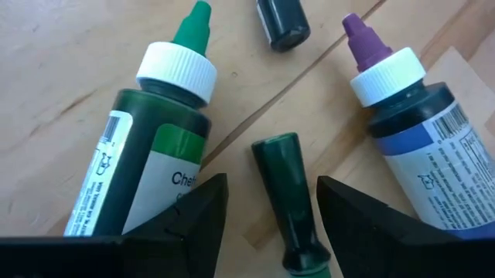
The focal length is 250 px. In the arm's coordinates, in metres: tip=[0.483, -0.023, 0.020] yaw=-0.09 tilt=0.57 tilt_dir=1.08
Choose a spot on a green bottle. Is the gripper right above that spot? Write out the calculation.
Green bottle: at (143, 169)
Going straight down, the gripper lands at: (272, 184)
Offset right in the picture ≈ -0.048 m
Offset up in the picture ≈ 0.005 m
Picture right, in the arm's axes = (cos(yaw), sin(yaw)) = (cos(-0.09), sin(-0.09)) = (0.996, -0.090)
Picture up, in the arm's axes = (-sin(yaw), cos(yaw)) = (0.090, 0.996)
Move = offset right × picture right + offset up × picture up = -0.048 × (0.996, -0.090) + 0.005 × (0.090, 0.996) = (-0.047, 0.009) m
Target = tip + move = (0.483, -0.023) + (-0.047, 0.009) = (0.436, -0.014) m
Distance to move = √((-0.047)² + 0.009²) = 0.048 m
Lined up (within 0.02 m)? 0.048 ≥ 0.02, so no
